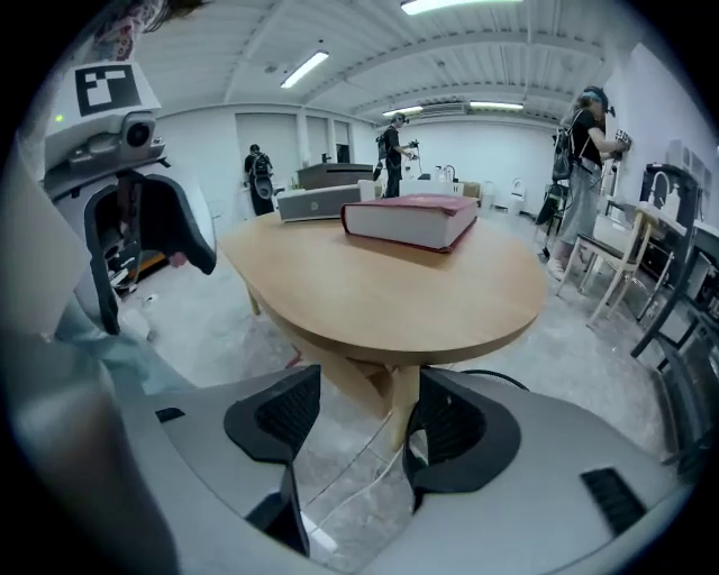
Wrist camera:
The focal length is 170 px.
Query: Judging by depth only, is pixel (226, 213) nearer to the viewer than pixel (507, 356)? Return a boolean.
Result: false
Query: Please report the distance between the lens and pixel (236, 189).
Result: 264.2 centimeters
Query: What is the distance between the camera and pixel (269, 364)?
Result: 55.6 centimeters
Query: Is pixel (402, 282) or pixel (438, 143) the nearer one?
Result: pixel (402, 282)
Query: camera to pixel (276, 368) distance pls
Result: 54.2 centimeters
